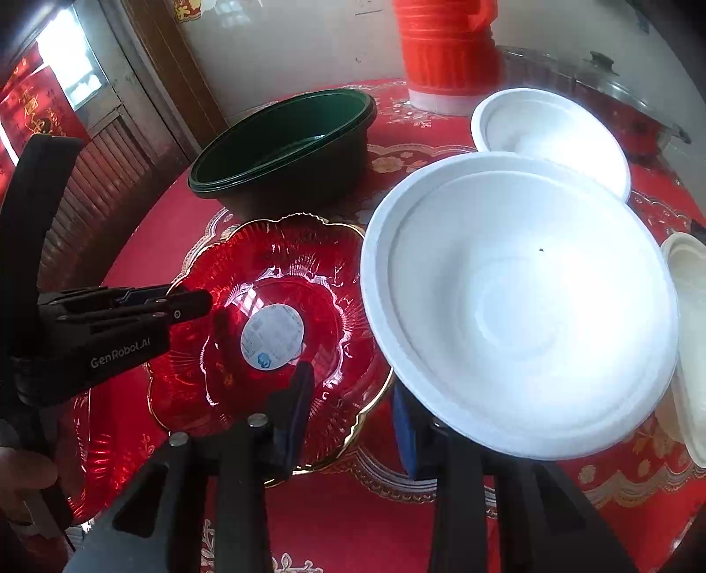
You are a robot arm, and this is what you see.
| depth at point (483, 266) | 14.5 cm. |
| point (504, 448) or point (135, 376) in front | Point (504, 448). |
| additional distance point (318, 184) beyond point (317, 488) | 6.9 cm. |
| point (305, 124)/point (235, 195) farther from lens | Point (305, 124). |
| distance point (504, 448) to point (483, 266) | 11.0 cm. |
